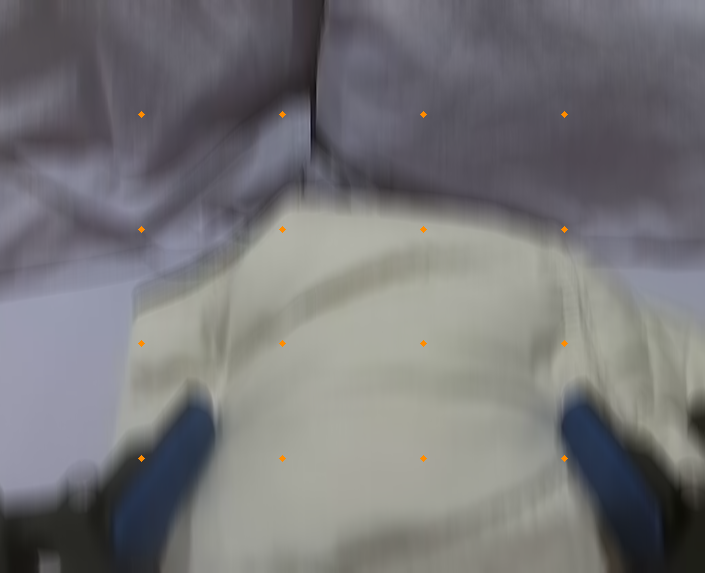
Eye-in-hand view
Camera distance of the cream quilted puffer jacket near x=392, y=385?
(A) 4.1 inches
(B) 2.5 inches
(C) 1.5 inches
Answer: A
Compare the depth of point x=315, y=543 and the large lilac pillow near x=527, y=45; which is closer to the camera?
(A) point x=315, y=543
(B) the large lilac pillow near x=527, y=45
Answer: A
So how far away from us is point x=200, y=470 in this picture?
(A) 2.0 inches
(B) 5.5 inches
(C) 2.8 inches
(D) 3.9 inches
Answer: D
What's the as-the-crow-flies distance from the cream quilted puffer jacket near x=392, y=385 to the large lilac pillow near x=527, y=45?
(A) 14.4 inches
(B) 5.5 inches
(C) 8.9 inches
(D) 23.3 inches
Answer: C
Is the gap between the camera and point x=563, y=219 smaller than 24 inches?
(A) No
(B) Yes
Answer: B
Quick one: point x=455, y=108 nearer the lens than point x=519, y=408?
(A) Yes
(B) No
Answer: B
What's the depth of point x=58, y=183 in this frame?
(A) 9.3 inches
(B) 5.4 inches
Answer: A
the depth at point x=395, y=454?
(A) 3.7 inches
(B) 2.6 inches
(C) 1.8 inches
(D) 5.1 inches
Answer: A
